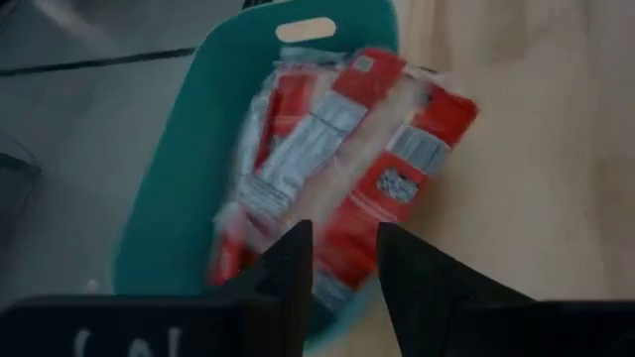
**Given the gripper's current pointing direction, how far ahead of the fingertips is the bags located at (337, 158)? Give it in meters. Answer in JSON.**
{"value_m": 0.117}

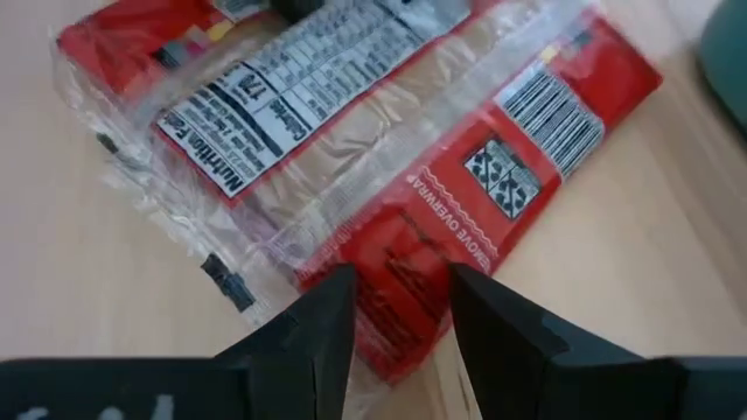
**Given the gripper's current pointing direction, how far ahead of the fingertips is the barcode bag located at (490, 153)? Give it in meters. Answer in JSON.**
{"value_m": 0.034}

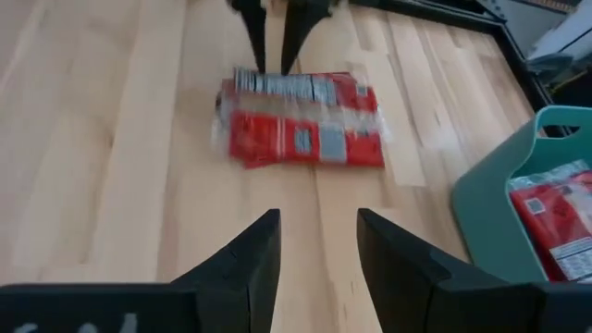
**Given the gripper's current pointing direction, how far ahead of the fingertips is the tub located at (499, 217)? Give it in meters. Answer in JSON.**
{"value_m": 0.137}

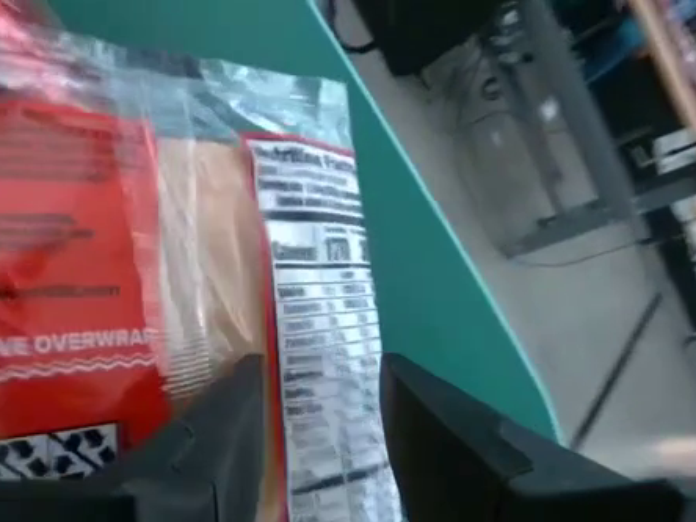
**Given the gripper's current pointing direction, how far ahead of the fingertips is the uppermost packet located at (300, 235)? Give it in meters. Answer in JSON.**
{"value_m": 0.029}

